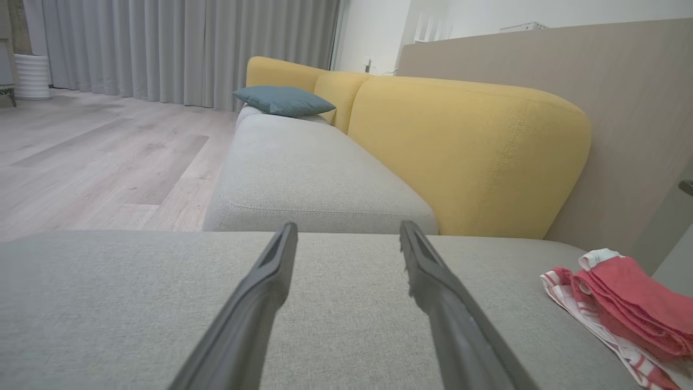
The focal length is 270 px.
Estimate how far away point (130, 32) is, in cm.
268.4
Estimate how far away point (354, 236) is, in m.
0.434
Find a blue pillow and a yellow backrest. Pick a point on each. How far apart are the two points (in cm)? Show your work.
Blue pillow: pixel (280, 101), depth ≈ 151.1 cm
Yellow backrest: pixel (482, 144), depth ≈ 63.0 cm
Offset in the image plane ≈ 84.2 cm
Depth offset = 151.1 − 63.0 = 88.1 cm
Distance = √(offset in the image plane² + depth offset²) = √(84.2² + 88.1²) = 121.9 cm
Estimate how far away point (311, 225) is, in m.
0.562
